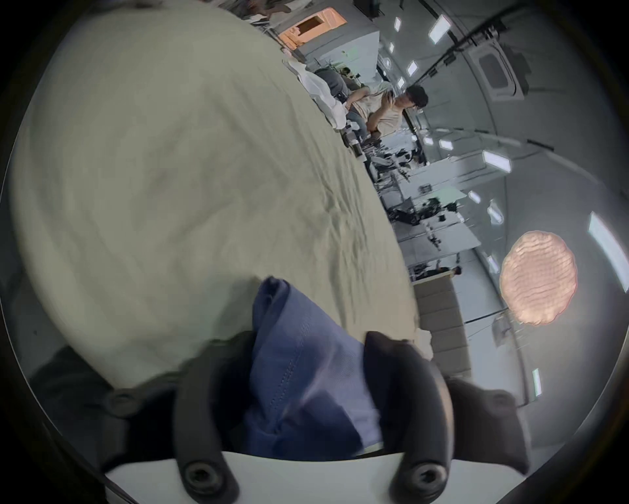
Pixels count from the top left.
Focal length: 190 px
pixel (184,311) distance from lens (millimeters) = 77
more distant: pixel (177,318) or pixel (315,218) = pixel (315,218)
less depth (pixel (416,179) vs pixel (227,305)) = pixel (227,305)
greater camera distance (pixel (199,112), pixel (196,323)) = pixel (199,112)
spatial distance pixel (199,112) to pixel (184,311) (millimeters) = 154
real distance pixel (196,323) to pixel (227,305) (millimeters) = 23
